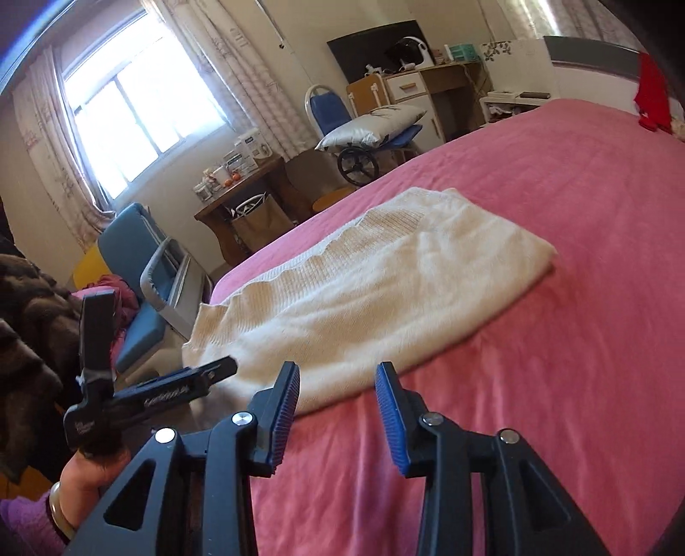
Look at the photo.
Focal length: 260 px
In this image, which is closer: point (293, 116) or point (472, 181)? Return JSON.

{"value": "point (472, 181)"}

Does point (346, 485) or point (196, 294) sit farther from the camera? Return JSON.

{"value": "point (196, 294)"}

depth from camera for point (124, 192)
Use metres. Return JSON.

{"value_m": 1.33}

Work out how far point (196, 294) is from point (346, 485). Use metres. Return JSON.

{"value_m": 1.50}

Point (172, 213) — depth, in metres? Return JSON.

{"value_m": 1.55}

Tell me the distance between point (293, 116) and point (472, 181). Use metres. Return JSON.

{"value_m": 1.44}

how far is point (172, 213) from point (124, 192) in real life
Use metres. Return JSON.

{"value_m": 0.45}

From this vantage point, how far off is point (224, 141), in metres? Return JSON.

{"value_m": 1.47}

